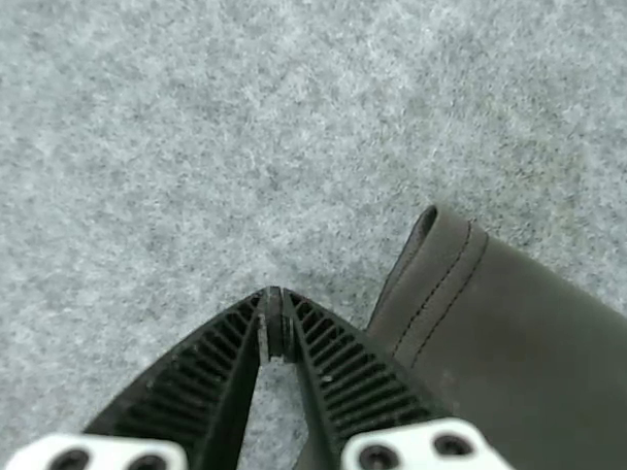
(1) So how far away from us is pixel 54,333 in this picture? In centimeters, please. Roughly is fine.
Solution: About 13 centimeters.
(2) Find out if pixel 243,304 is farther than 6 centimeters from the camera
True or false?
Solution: True.
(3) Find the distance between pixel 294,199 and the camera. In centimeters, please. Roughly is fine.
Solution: The depth is 14 centimeters.
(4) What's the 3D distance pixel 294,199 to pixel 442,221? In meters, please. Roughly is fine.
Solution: approx 0.04 meters
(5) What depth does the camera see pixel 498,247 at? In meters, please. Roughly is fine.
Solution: Roughly 0.13 meters from the viewpoint.
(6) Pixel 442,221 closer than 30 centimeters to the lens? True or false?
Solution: True.
